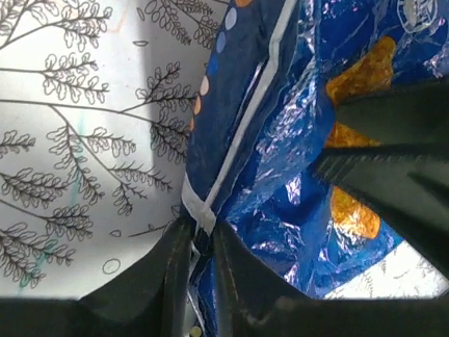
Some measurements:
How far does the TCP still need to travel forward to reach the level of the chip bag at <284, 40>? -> 14 mm.
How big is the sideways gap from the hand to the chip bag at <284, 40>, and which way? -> 23 mm right.
